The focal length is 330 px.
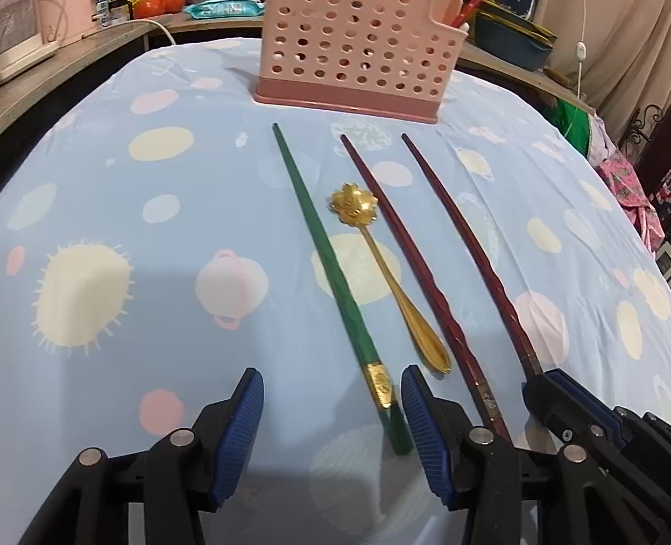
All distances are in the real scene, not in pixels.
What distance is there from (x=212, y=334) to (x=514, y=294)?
164 mm

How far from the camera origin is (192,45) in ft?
1.287

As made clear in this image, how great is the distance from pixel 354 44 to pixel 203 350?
0.855 ft

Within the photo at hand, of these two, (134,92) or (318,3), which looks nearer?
(318,3)

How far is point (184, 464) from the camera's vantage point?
0.197 ft

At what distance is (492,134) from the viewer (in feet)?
1.036

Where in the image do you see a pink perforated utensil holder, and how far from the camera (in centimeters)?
[351,50], 24.0 centimeters

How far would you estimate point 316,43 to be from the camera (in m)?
0.231

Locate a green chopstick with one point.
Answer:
[331,260]

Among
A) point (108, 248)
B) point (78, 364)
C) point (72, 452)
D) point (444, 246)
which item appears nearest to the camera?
point (72, 452)

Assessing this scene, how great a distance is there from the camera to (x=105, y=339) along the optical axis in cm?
12.1

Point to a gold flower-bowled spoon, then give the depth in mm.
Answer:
(400, 292), 163 mm

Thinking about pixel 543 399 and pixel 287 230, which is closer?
pixel 543 399

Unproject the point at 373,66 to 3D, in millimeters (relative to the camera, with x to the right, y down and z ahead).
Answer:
(34, -183, 252)

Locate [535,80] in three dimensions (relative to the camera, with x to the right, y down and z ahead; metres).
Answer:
(0.482, -0.470, 0.593)

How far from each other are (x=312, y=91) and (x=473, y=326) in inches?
9.34

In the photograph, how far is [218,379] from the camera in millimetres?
122

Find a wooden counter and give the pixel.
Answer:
[33, 78]

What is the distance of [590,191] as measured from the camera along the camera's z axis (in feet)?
0.973

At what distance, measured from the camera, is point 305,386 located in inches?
4.99

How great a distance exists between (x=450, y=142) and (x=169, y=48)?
44.5 cm
